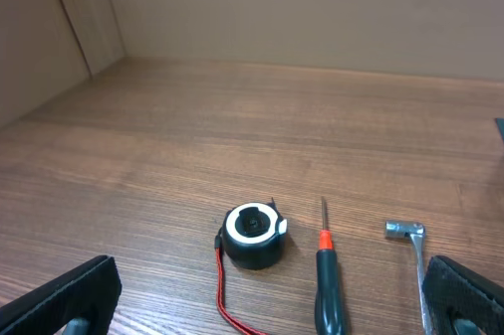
The gap from the gripper tips to the screwdriver is around 15.2 centimetres.
